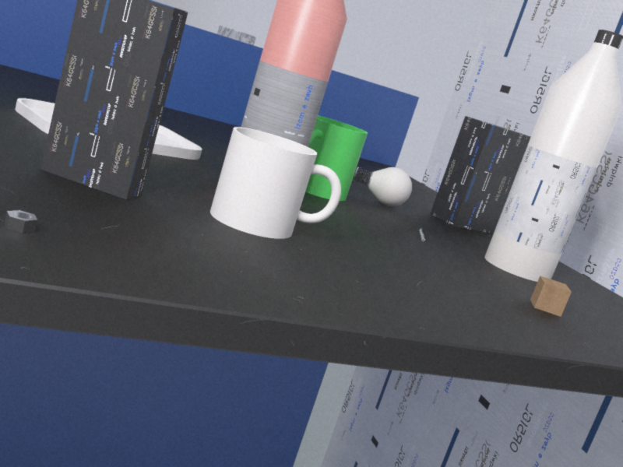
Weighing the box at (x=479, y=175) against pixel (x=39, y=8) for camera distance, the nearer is the box at (x=479, y=175).
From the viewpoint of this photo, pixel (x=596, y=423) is 43 in away.
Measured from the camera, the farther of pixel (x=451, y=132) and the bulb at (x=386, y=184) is pixel (x=451, y=132).
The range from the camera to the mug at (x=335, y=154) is 38 in.
